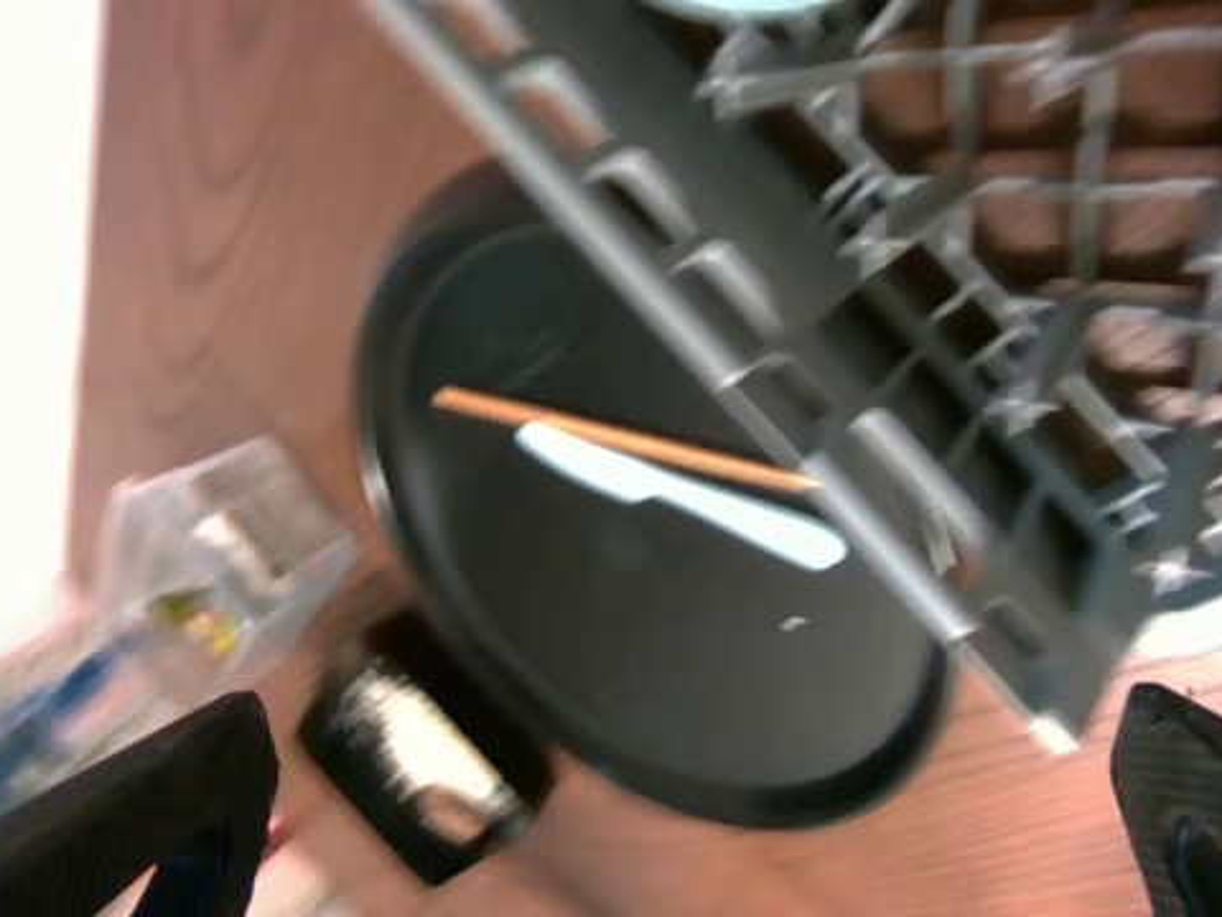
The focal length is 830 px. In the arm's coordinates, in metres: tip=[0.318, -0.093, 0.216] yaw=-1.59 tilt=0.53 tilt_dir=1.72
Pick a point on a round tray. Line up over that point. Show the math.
Round tray: pixel (734, 676)
Where the gripper would land: (1052, 264)
Gap right in the picture ≈ -0.113 m
Gap up in the picture ≈ -0.239 m
Picture right, in the arm's axes = (cos(yaw), sin(yaw)) = (cos(-1.59), sin(-1.59)) = (-0.019, -1.000)
Picture up, in the arm's axes = (-sin(yaw), cos(yaw)) = (1.000, -0.019)
Move = gap right * picture right + gap up * picture up = -0.113 * (-0.019, -1.000) + (-0.239) * (1.000, -0.019) = (-0.237, 0.118) m
New position = tip + move = (0.318, -0.093) + (-0.237, 0.118) = (0.081, 0.025) m
Length of the move = sqrt((-0.237)^2 + 0.118^2) = 0.265 m
Lined up already (within 0.02 m)? 0.265 >= 0.02, so no
